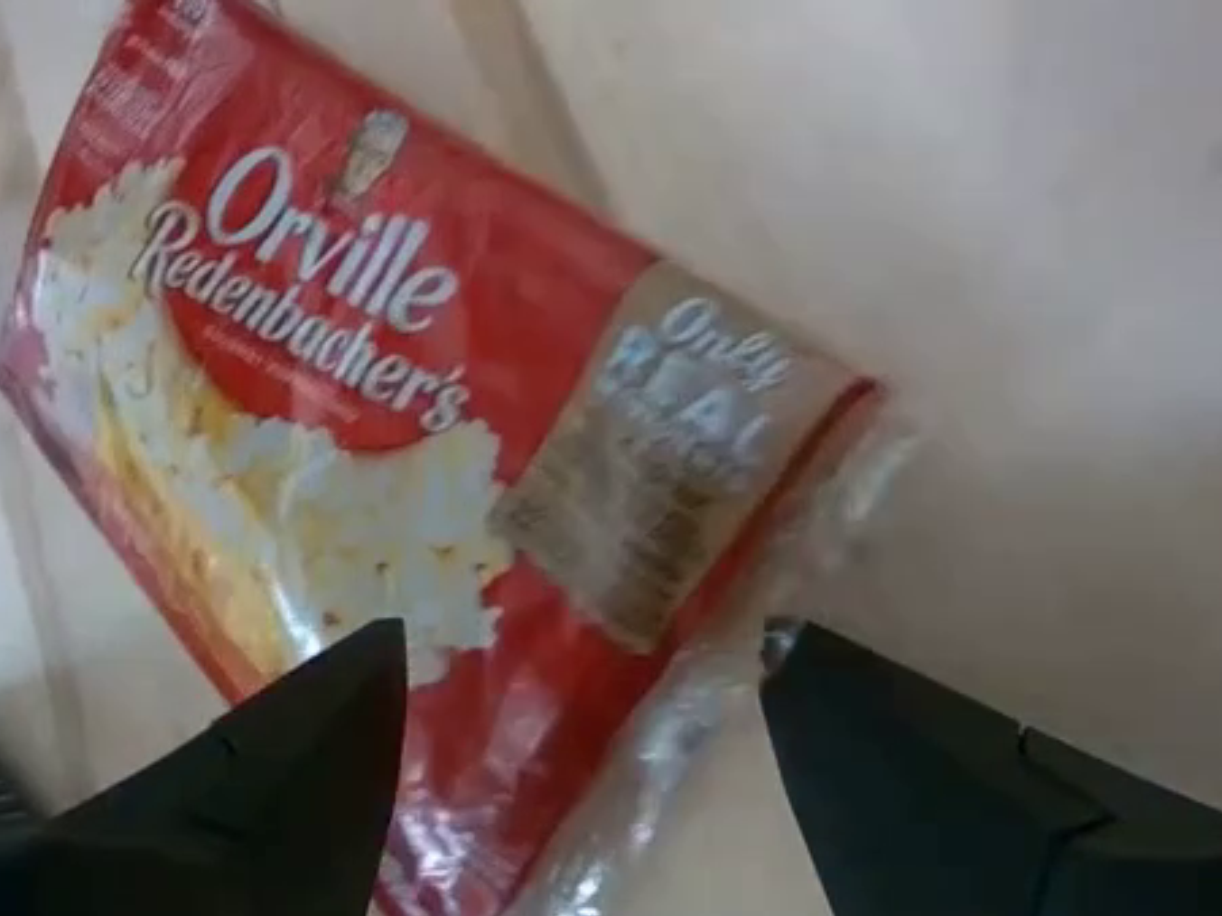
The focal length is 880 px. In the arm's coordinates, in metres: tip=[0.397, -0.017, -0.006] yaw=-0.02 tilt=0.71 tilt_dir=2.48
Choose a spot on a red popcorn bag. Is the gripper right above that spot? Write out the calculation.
Red popcorn bag: pixel (424, 464)
Going straight down, the gripper lands at: (592, 648)
Gap right in the picture: about -0.021 m
Gap up in the picture: about 0.024 m
Picture right, in the arm's axes = (cos(yaw), sin(yaw)) = (cos(-0.02), sin(-0.02)) = (1.000, -0.020)
Picture up, in the arm's axes = (-sin(yaw), cos(yaw)) = (0.020, 1.000)
Move = gap right * picture right + gap up * picture up = -0.021 * (1.000, -0.020) + 0.024 * (0.020, 1.000) = (-0.021, 0.024) m
Target = tip + move = (0.397, -0.017) + (-0.021, 0.024) = (0.376, 0.007) m
Length of the move = sqrt((-0.021)^2 + 0.024^2) = 0.032 m
Lined up (within 0.02 m)? 0.032 >= 0.02, so no
